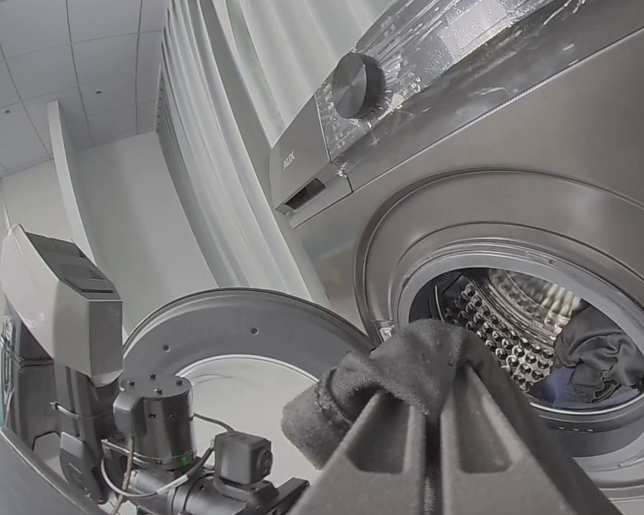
### Is the spot at pixel (316, 147) nearer the camera than the spot at pixel (379, 84) is? Yes or no?
No

### Camera-to-spot at pixel (155, 183) range? I need it in centimetres. Round it.
About 401 cm from the camera.

### Guess how far the spot at pixel (224, 344) is from the lens. I need it in centimetres. Round it.
Around 44 cm.

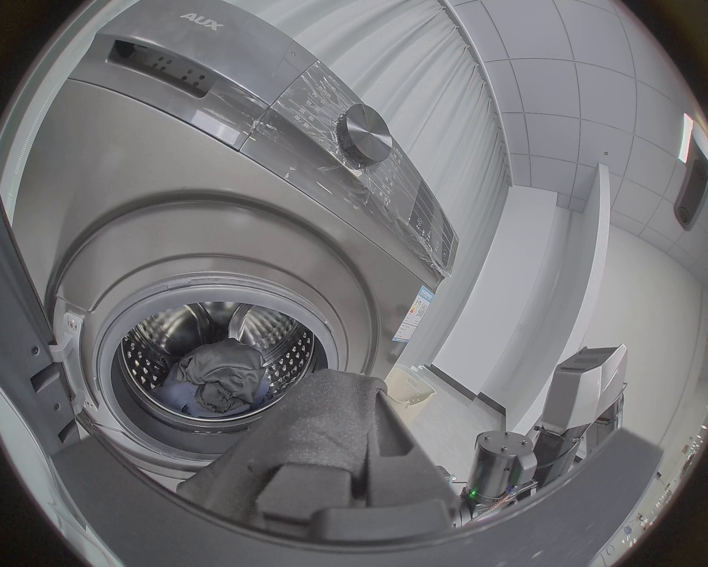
### Is the spot at pixel (252, 193) nearer the camera than the spot at pixel (340, 291) is? Yes or no?
Yes

### Camera-to-spot at pixel (392, 208) range? I need it in centimetres. Round it.
About 21 cm from the camera.

### Guess how far the spot at pixel (253, 161) is from the lens. I need it in centimetres. Round it.
Around 12 cm.

